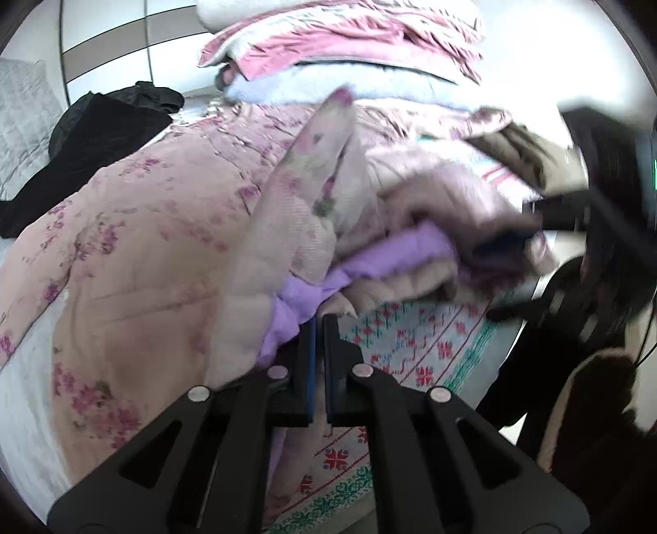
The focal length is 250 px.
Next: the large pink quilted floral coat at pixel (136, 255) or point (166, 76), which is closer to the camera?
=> large pink quilted floral coat at pixel (136, 255)
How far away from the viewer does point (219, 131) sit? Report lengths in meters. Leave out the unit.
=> 0.42
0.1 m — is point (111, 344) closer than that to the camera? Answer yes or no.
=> No
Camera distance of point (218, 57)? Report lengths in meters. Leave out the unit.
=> 0.45
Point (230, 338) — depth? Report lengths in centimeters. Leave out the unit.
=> 8
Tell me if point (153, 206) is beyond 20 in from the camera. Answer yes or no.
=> No
